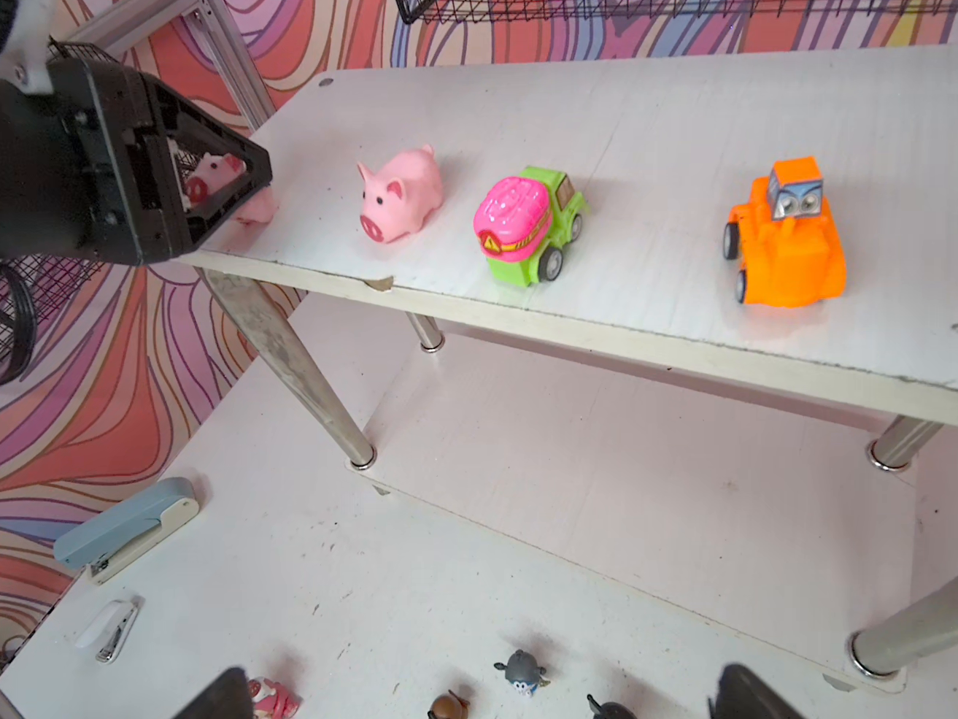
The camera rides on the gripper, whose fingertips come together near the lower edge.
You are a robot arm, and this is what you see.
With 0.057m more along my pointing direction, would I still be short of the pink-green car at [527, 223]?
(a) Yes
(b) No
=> a
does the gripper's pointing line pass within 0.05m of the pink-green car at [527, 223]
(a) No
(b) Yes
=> a
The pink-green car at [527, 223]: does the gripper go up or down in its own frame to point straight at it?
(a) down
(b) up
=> b
